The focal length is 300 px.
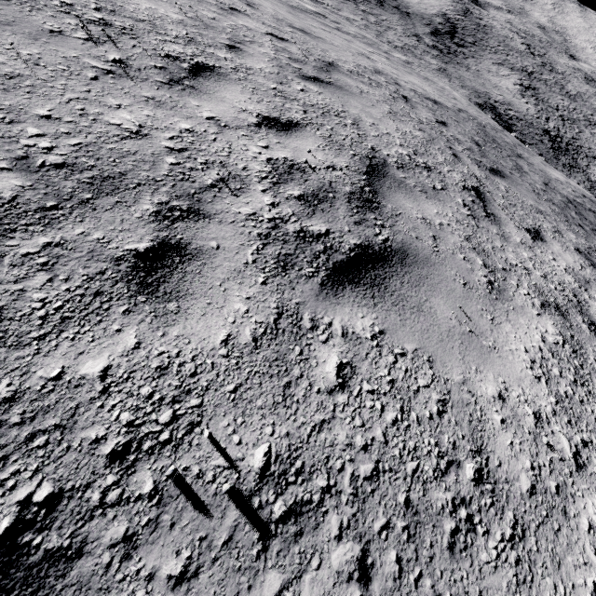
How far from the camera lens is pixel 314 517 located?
1.13m

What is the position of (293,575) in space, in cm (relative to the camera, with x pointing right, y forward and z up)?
(-1, 102, -95)

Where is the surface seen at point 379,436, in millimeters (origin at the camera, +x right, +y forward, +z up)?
(389, 1424, -661)

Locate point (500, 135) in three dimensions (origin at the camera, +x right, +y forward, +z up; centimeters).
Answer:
(817, 1202, 656)

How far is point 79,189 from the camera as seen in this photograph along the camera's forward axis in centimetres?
163

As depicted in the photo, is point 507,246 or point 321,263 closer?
point 321,263

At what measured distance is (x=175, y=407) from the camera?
1.17 m

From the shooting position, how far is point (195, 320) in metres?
1.42

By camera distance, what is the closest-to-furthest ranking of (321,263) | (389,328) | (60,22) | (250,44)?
(389,328), (321,263), (60,22), (250,44)

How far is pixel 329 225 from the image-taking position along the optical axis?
2336 millimetres

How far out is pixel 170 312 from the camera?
4.60 feet

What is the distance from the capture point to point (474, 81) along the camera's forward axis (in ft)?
148

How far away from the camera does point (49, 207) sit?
1.50m

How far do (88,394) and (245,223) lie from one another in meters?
1.30

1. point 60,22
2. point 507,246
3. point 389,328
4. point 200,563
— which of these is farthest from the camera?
point 507,246

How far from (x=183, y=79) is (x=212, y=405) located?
10.4 ft

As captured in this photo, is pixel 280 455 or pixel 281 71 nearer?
pixel 280 455

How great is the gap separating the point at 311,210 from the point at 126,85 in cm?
186

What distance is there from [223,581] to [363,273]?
5.76 ft

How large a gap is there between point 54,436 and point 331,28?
18.3 metres

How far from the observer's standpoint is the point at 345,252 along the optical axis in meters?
2.21

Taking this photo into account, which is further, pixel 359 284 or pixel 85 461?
pixel 359 284

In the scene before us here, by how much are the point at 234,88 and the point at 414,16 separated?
7384cm
